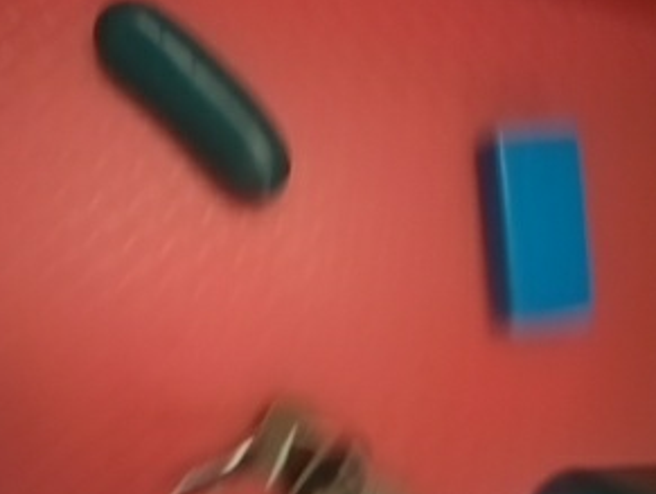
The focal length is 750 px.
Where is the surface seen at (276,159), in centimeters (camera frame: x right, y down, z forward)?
(-1.5, -2.6, 22.1)

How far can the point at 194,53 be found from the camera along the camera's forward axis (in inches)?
8.56

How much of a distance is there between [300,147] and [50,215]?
8.2cm

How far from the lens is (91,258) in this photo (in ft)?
0.744

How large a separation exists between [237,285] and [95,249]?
46 mm

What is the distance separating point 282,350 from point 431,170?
77mm

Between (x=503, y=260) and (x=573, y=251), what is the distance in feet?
0.077

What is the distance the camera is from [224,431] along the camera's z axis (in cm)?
23.3

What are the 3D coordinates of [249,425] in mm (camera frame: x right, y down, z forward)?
(-25, 57, 235)

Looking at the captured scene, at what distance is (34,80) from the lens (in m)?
0.226

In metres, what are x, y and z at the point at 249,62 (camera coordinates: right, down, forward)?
(-0.025, -0.059, 0.242)

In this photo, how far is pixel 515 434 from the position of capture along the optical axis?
25.5 centimetres

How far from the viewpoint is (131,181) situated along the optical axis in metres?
0.231

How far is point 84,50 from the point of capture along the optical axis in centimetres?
23.0

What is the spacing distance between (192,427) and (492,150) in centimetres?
13.1

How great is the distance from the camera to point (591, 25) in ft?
0.884

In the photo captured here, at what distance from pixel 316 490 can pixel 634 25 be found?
0.194m

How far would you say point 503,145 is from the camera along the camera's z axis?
246 mm
